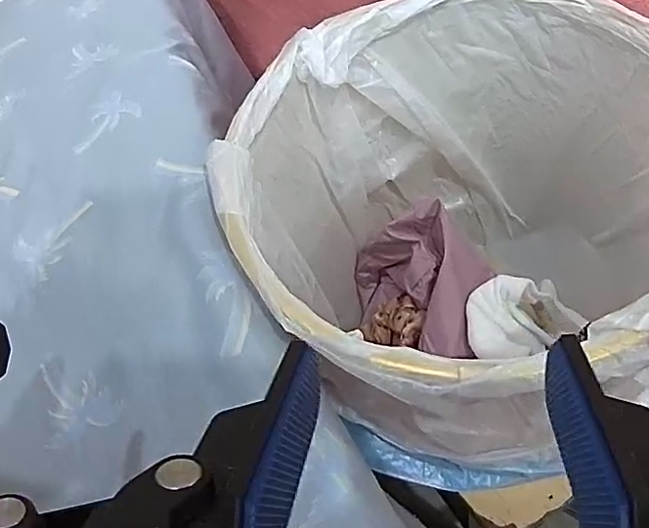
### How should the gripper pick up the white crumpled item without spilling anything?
Pinch it gently from above and lift it slowly, since it is soft and looks soiled inside.

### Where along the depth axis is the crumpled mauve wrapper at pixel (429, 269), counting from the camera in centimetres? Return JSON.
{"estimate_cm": 36.5}

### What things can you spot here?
Lined bin, mauve wrapper, white wad, palm-print fabric, gripper fingers

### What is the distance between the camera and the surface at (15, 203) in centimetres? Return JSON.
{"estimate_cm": 31.8}

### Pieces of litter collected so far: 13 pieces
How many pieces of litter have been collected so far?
13 pieces

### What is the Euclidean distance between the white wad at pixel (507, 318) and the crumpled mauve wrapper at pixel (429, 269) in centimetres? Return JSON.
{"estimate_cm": 5.6}

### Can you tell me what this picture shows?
A two-fingered gripper is held over a lined bin with a little crumpled rubbish in it, next to pale blue fabric with a palm tree pattern.

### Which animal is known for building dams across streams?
The beaver

